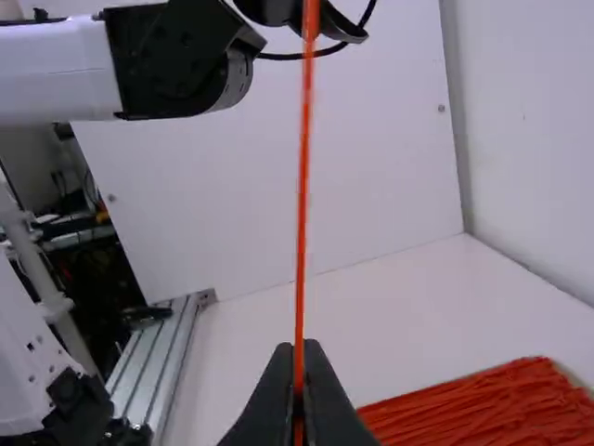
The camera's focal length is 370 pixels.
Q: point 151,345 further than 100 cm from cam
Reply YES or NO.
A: NO.
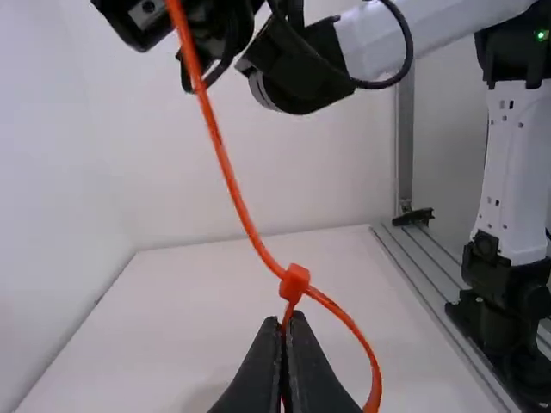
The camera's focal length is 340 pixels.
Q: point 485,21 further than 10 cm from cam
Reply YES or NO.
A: YES.
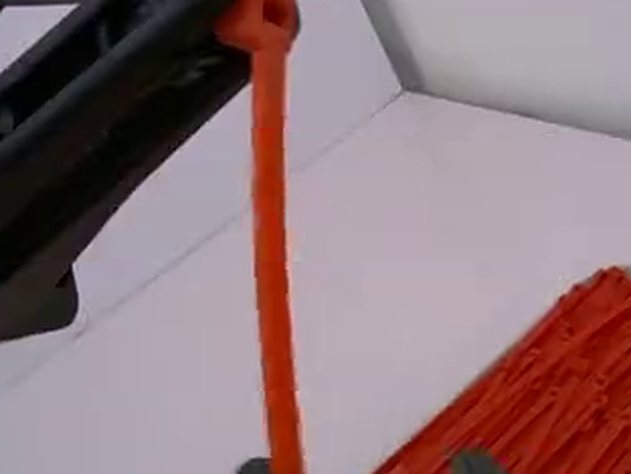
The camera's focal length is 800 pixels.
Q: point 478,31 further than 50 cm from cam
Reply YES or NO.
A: YES.
